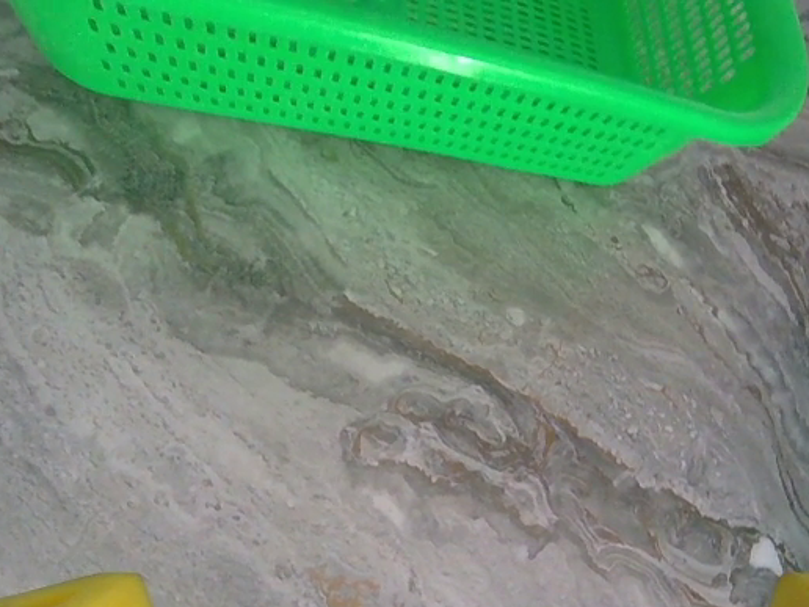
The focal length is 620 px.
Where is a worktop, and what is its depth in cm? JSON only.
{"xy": [411, 392], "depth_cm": 27.8}
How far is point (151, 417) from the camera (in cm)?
23.8
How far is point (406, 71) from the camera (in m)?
0.245
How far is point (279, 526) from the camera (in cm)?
24.2
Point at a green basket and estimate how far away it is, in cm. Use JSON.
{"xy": [411, 79], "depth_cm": 24.7}
